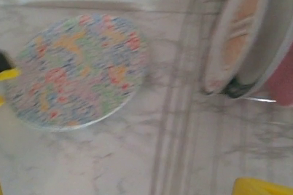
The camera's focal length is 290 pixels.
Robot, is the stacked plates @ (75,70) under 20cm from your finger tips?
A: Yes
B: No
B
